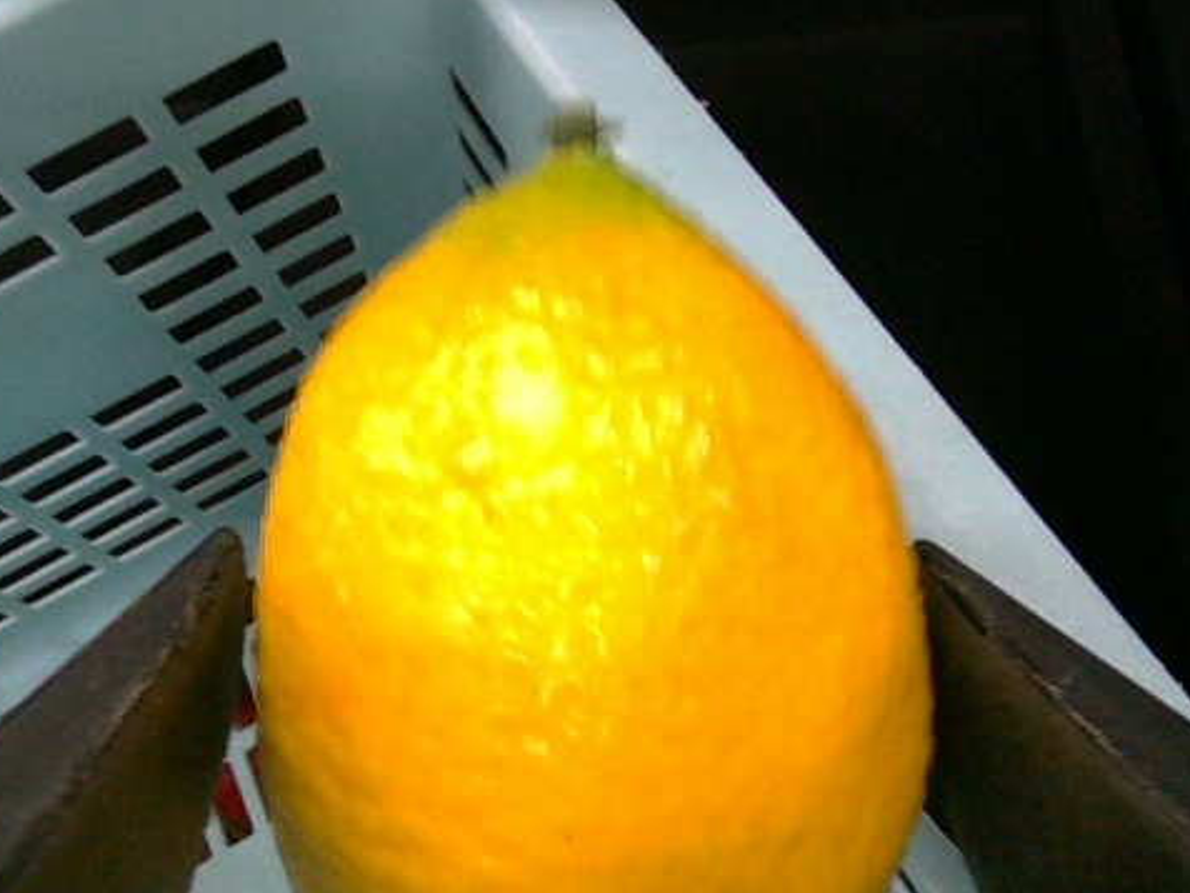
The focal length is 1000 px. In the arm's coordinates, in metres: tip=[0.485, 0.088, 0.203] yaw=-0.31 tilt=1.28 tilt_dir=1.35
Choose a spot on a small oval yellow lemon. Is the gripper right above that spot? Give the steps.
Small oval yellow lemon: pixel (591, 609)
Where the gripper would land: (561, 570)
Gap right in the image ≈ 0.007 m
Gap up in the image ≈ -0.018 m
Image right, in the arm's axes = (cos(yaw), sin(yaw)) = (cos(-0.31), sin(-0.31)) = (0.952, -0.305)
Image up, in the arm's axes = (-sin(yaw), cos(yaw)) = (0.305, 0.952)
Move = gap right × image right + gap up × image up = 0.007 × (0.952, -0.305) + (-0.018) × (0.305, 0.952) = (0.001, -0.019) m
New position = tip + move = (0.485, 0.088) + (0.001, -0.019) = (0.486, 0.069) m
Length of the move = √(0.001² + (-0.019)²) = 0.019 m
Lined up (within 0.02 m)? 0.019 < 0.02, so yes
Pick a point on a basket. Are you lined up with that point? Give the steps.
Basket: pixel (36, 236)
Where the gripper would land: (561, 570)
Gap right in the image ≈ -0.118 m
Gap up in the image ≈ 0.112 m
Image right, in the arm's axes = (cos(yaw), sin(yaw)) = (cos(-0.31), sin(-0.31)) = (0.952, -0.305)
Image up, in the arm's axes = (-sin(yaw), cos(yaw)) = (0.305, 0.952)
Move = gap right × image right + gap up × image up = -0.118 × (0.952, -0.305) + 0.112 × (0.305, 0.952) = (-0.078, 0.143) m
New position = tip + move = (0.485, 0.088) + (-0.078, 0.143) = (0.407, 0.231) m
Length of the move = √((-0.078)² + 0.143²) = 0.163 m
Lined up (within 0.02 m)? 0.163 ≥ 0.02, so no
